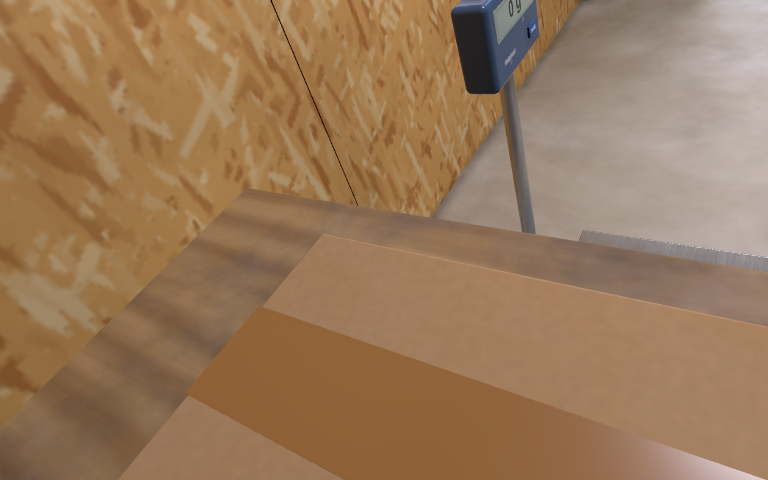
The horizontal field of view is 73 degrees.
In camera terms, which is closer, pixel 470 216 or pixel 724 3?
pixel 470 216

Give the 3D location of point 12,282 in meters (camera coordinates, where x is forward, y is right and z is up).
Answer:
(0.772, -0.557, -0.064)

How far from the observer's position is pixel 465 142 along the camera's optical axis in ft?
6.287

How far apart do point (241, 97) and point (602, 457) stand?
1039 millimetres

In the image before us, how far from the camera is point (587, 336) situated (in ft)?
0.580

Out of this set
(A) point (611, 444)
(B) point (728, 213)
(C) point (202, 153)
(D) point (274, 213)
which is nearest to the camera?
(A) point (611, 444)

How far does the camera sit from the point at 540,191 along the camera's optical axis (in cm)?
173.4

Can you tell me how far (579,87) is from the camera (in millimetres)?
2129

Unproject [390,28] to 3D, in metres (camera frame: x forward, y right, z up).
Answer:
(1.428, 0.018, 0.587)

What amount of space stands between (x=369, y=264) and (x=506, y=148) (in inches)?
72.17

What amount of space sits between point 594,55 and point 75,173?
85.16 inches

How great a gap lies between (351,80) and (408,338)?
4.004 ft

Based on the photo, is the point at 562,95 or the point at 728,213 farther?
the point at 562,95

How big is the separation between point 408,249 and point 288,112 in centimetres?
86.3

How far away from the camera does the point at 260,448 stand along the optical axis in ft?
0.599

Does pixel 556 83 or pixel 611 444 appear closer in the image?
pixel 611 444

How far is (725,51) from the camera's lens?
2.010 metres

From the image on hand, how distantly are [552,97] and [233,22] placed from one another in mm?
1509

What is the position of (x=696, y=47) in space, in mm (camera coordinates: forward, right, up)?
(2090, 1269, 782)

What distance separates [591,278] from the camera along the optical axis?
0.324 m

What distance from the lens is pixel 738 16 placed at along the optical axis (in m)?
2.167

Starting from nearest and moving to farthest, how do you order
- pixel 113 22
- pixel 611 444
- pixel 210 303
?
pixel 611 444 → pixel 210 303 → pixel 113 22

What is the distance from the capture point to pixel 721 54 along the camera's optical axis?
6.572ft
